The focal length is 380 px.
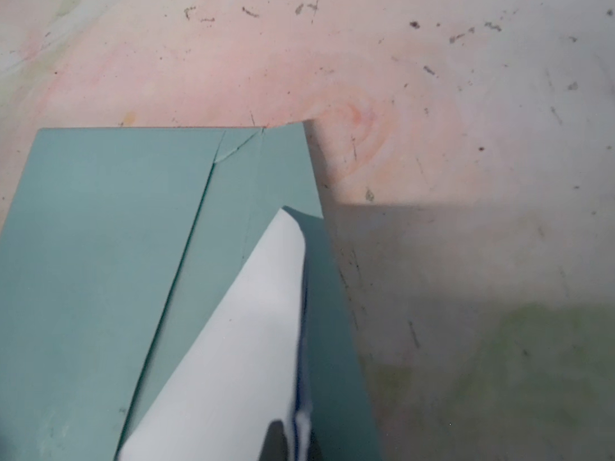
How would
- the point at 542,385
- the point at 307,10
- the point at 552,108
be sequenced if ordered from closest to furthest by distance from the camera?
the point at 542,385 < the point at 552,108 < the point at 307,10

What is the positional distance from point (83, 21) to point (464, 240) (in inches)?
7.91

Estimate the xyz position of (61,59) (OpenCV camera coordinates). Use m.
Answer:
(-0.122, -0.079, 0.179)

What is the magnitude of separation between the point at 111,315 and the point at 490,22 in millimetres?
168

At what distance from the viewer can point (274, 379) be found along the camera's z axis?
0.361 feet

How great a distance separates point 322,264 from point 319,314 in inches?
0.58

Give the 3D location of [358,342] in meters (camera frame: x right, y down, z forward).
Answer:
(0.015, 0.031, 0.115)

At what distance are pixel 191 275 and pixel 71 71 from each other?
121 millimetres

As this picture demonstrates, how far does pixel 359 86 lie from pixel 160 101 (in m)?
0.08

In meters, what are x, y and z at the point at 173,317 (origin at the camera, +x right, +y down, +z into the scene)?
(-0.046, 0.028, 0.128)

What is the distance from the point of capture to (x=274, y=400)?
10.8 centimetres

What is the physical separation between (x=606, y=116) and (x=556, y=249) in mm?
44

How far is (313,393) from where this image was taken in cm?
11.1

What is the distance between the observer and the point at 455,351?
0.11 meters

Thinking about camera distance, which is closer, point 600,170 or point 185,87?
point 600,170

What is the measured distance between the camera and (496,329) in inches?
4.33

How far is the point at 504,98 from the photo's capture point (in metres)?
0.13

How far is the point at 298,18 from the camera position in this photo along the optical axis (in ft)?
0.51

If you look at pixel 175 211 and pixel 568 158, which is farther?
pixel 175 211

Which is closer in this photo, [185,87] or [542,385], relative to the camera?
[542,385]

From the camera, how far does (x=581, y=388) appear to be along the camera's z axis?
0.10 meters

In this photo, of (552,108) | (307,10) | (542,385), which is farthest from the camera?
(307,10)

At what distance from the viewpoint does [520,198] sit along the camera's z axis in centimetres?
11.9
